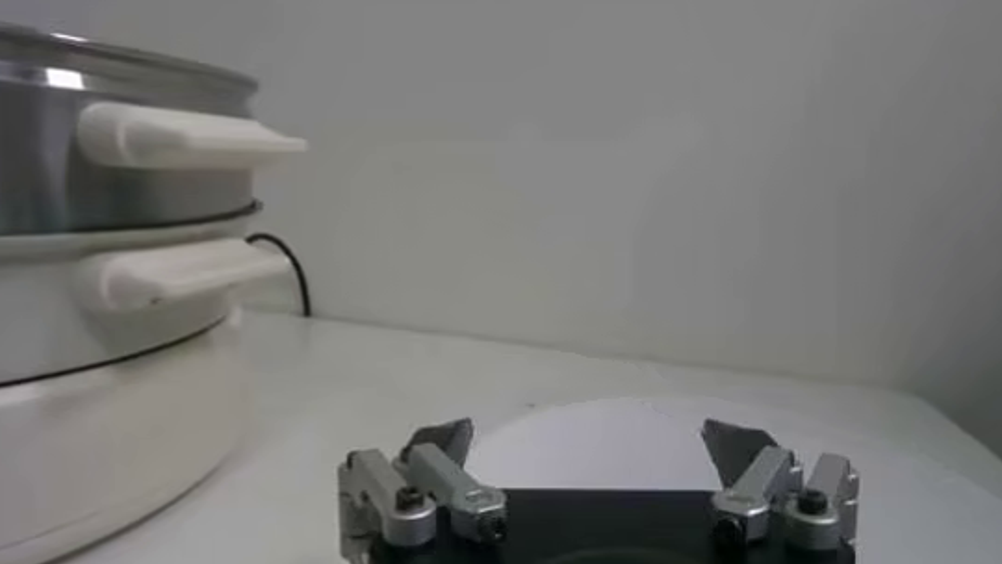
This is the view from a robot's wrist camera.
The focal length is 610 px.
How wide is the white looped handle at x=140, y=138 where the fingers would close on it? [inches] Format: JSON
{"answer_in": 0.9}
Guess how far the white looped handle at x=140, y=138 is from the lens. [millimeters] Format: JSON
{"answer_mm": 230}
